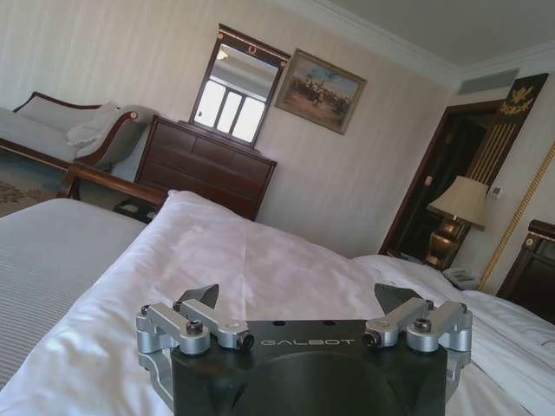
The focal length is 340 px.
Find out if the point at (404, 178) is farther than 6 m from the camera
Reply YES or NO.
NO
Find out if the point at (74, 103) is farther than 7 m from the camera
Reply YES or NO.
NO
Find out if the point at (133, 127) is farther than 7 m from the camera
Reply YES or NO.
NO
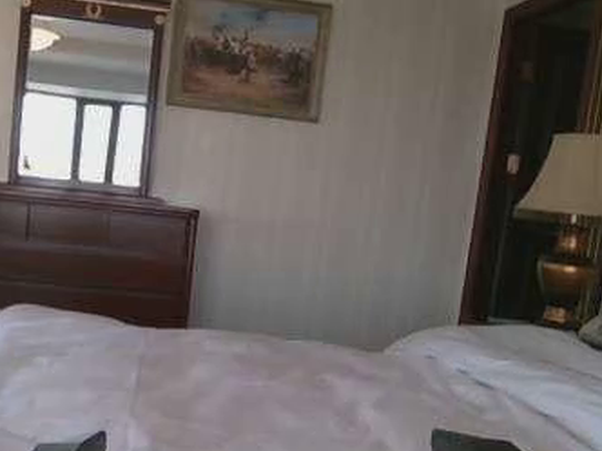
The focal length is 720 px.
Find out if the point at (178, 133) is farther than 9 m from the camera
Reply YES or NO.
NO
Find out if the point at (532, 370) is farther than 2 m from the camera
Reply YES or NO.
NO
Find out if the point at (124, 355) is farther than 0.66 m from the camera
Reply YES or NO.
YES
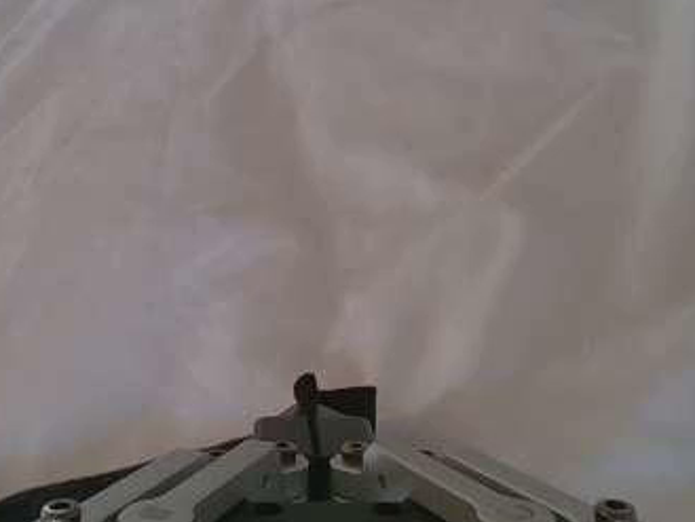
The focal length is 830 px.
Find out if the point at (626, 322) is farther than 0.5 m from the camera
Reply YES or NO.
NO
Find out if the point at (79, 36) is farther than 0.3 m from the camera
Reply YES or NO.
YES
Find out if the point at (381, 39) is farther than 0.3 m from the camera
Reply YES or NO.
YES
